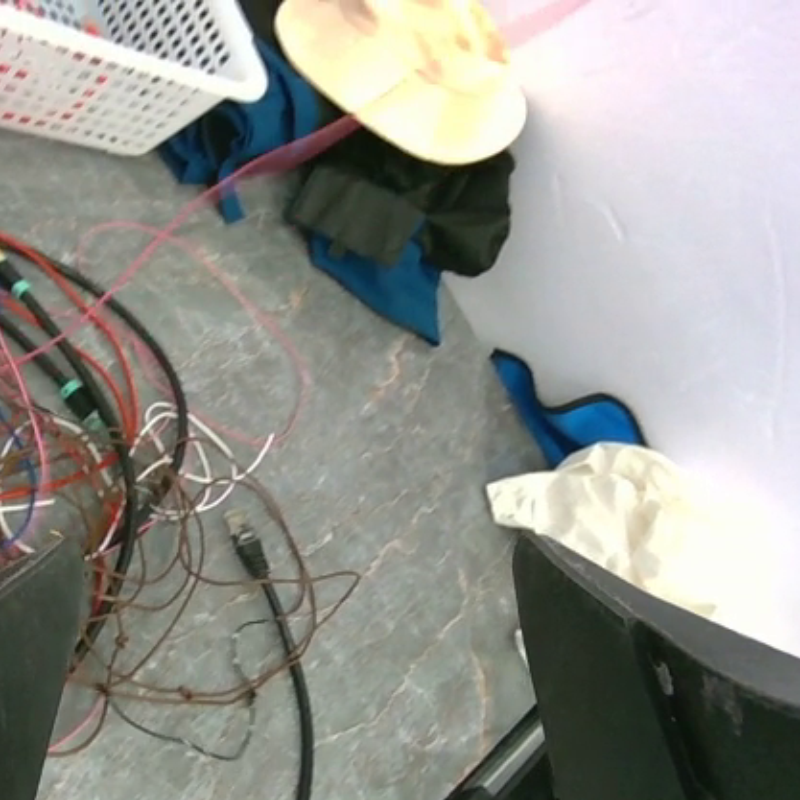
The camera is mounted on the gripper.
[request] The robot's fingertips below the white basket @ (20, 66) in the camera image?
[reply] Yes.
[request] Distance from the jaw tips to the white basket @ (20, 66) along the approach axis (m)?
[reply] Approximately 0.345 m.
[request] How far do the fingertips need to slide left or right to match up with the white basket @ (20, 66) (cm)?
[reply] Close to 15.4 cm left.
